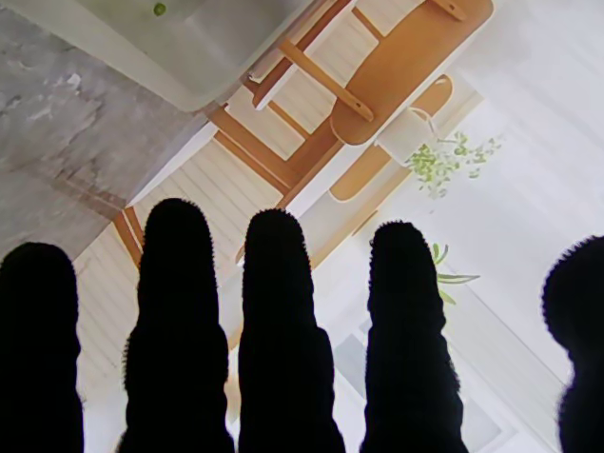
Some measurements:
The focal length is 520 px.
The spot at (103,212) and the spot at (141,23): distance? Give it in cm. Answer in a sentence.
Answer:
The distance from the spot at (103,212) to the spot at (141,23) is 25.3 cm.
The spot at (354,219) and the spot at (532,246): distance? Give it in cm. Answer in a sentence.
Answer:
The distance from the spot at (354,219) to the spot at (532,246) is 15.4 cm.
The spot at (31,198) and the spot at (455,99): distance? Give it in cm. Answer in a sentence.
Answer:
The distance from the spot at (31,198) to the spot at (455,99) is 34.5 cm.
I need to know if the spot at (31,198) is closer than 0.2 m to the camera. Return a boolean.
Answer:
false
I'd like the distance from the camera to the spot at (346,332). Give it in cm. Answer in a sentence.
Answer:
The camera sees the spot at (346,332) at a depth of 48.5 cm.
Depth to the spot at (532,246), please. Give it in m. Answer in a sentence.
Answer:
Seen from the camera, the spot at (532,246) lies at a depth of 0.437 m.
